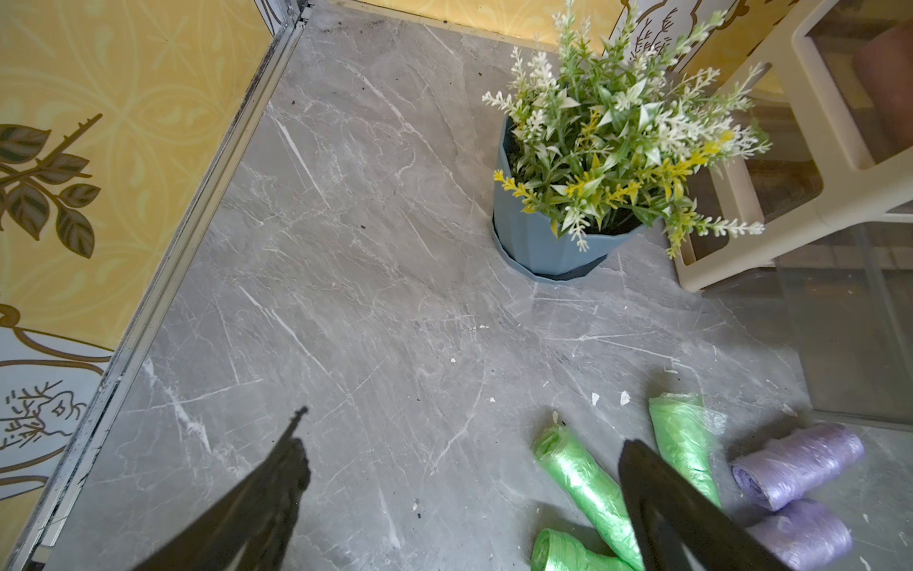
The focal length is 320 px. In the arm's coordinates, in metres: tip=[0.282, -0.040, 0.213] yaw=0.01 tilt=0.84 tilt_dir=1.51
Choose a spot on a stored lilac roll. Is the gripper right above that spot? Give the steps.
Stored lilac roll: at (800, 460)
Spot straight below the gripper: (439, 425)
Gap right in the image ≈ 0.303 m
Gap up in the image ≈ -0.026 m
Image right, in the arm's axes = (cos(yaw), sin(yaw)) = (cos(0.01), sin(0.01)) = (1.000, 0.010)
Image up, in the arm's axes = (-sin(yaw), cos(yaw)) = (-0.010, 1.000)
Move = gap right × image right + gap up × image up = 0.303 × (1.000, 0.010) + (-0.026) × (-0.010, 1.000) = (0.303, -0.023) m
New position = tip + move = (0.282, -0.040) + (0.303, -0.023) = (0.585, -0.063) m
Length of the move = √(0.303² + (-0.023)²) = 0.304 m
Lined up (within 0.02 m)? 0.304 ≥ 0.02, so no
